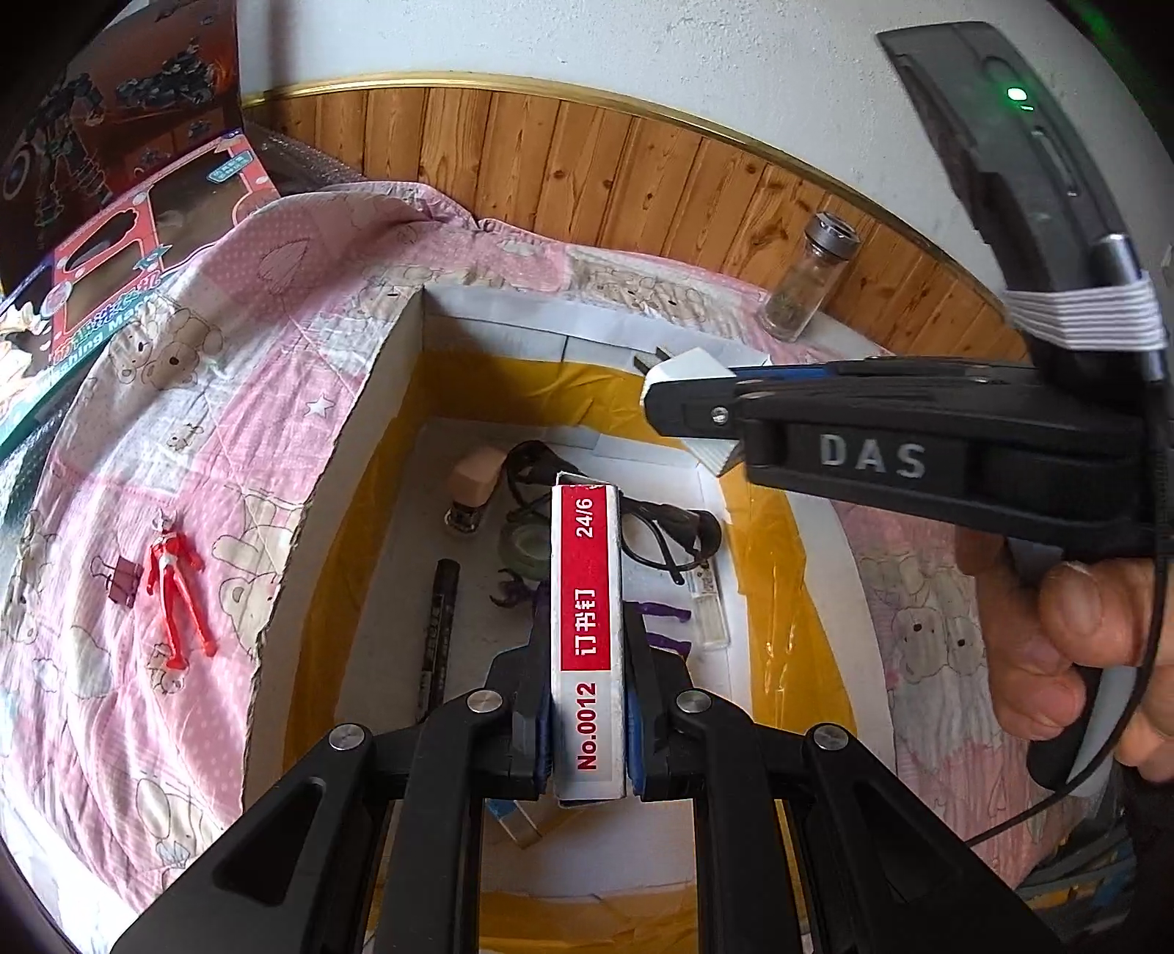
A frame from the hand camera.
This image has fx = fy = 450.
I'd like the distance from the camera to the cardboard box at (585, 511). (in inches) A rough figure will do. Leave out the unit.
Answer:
4
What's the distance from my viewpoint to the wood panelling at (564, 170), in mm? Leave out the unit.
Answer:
480
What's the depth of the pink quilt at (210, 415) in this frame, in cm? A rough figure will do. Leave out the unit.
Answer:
28
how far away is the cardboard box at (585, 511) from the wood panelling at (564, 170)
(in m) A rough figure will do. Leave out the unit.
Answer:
0.58
